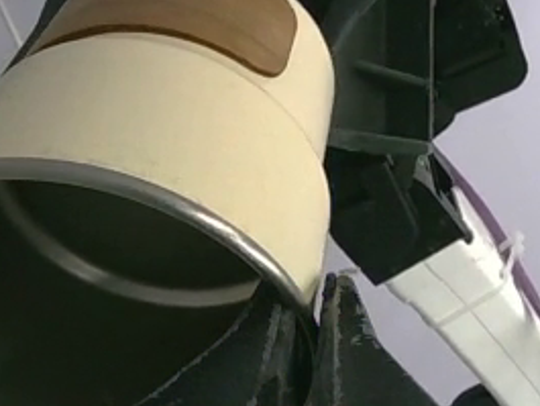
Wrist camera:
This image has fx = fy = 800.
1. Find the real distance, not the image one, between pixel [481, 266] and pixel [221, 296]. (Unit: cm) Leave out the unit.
26.7
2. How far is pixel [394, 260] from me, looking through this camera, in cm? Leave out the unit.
39.8
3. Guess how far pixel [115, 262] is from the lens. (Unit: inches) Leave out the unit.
7.0
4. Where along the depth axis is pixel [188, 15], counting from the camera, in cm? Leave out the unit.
14.3
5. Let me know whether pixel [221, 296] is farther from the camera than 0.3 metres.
No.
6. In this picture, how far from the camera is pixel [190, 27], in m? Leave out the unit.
0.140
